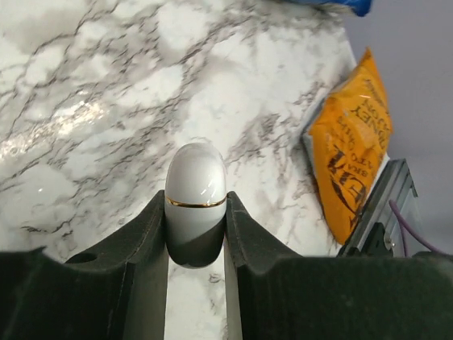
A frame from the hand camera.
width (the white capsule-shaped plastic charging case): 0.022 metres
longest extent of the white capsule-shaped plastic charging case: 0.045 metres
